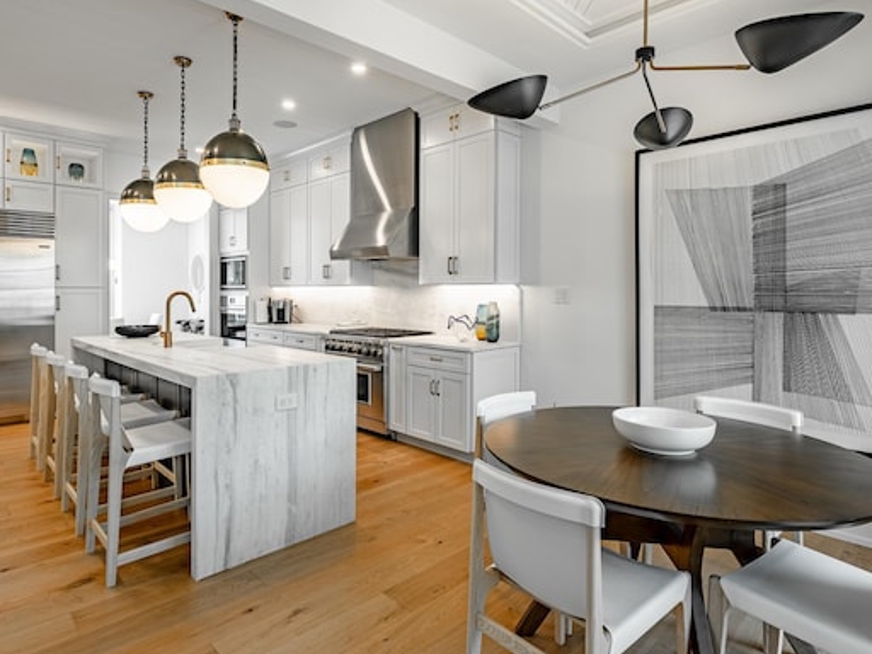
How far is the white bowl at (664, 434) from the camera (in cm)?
164.4
